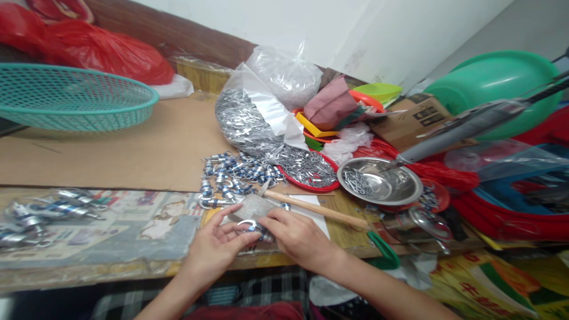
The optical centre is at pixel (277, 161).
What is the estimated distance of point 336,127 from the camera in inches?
19.28

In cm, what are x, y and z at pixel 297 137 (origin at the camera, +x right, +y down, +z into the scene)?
(6.6, -10.7, 46.5)

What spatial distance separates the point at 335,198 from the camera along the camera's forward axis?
16.30 inches

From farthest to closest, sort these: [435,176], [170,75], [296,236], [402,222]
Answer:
1. [170,75]
2. [435,176]
3. [402,222]
4. [296,236]

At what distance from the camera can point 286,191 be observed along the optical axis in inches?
14.73

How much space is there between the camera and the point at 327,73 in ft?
2.037

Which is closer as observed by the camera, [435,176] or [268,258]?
[268,258]

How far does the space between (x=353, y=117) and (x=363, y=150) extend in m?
0.183

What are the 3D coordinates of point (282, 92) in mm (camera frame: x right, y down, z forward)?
(19, -309, 473)

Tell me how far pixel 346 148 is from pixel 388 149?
0.493ft

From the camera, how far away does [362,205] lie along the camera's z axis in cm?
42.1

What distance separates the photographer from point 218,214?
0.225 m

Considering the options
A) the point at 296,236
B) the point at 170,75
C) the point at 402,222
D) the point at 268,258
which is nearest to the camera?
the point at 296,236

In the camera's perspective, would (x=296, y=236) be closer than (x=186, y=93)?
Yes

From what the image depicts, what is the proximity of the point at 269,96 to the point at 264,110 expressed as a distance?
6.7cm

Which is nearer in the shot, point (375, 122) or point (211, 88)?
point (375, 122)

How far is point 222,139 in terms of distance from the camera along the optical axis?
1.614 ft

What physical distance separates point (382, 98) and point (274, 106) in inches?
17.69

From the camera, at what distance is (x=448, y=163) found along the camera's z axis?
0.515 metres

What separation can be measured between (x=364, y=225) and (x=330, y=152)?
31.6 centimetres

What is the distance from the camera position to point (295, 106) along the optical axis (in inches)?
22.58

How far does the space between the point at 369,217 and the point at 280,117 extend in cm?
46.6

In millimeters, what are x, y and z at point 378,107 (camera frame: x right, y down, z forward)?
(338, -241, 470)
